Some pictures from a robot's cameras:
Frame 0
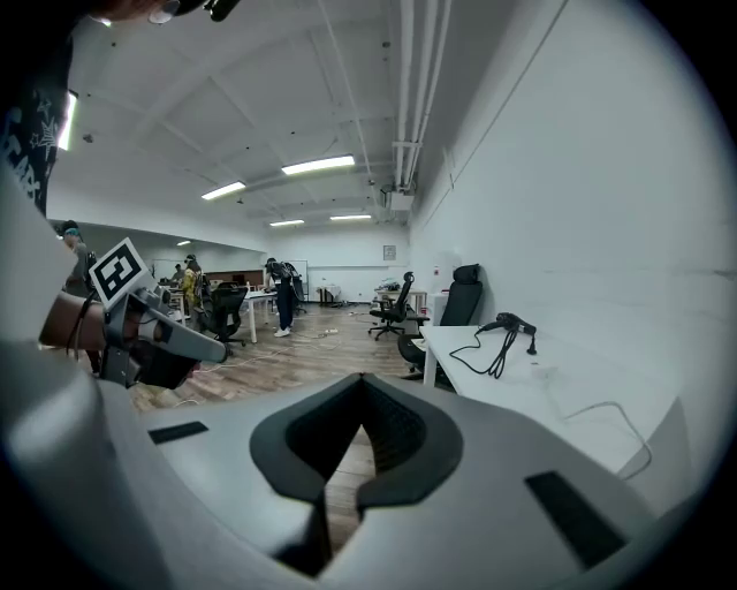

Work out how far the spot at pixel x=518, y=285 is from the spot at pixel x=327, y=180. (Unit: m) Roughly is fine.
4.4 metres.
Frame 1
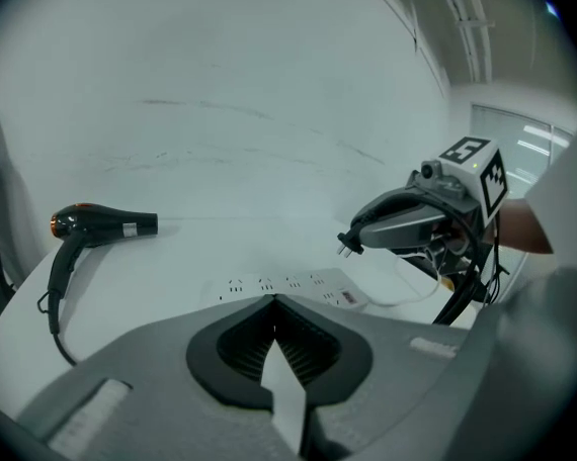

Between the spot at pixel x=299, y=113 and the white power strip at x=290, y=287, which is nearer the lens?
The white power strip at x=290, y=287.
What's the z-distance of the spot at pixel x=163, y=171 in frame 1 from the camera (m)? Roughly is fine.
0.3 metres.
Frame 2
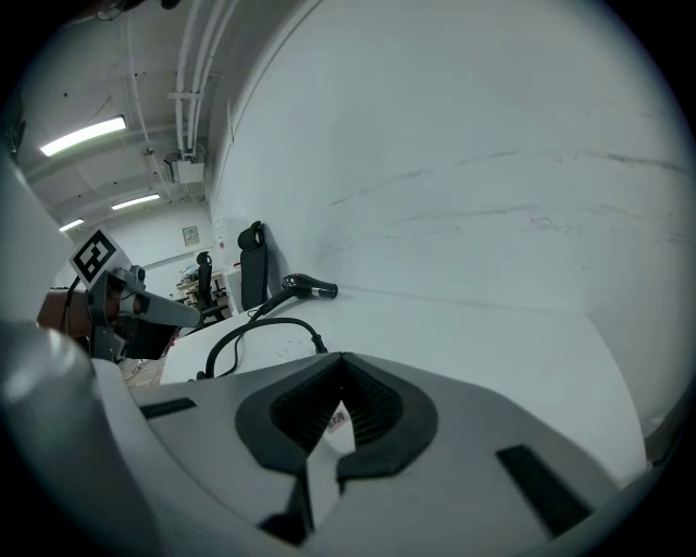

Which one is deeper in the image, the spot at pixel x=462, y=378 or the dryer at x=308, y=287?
The dryer at x=308, y=287.
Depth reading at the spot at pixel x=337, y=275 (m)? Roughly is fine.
0.6 metres.
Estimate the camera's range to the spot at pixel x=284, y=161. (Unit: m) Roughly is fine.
0.7 metres.
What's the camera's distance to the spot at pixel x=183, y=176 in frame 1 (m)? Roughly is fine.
0.3 metres.
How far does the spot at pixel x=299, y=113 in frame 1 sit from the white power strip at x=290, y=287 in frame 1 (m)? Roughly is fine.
0.5 metres.
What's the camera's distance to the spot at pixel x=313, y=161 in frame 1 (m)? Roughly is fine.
0.5 metres.
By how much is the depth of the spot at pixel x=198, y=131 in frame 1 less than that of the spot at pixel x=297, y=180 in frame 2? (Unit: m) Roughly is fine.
0.3 metres.
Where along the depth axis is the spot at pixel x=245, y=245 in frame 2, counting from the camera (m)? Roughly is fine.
1.1 metres.
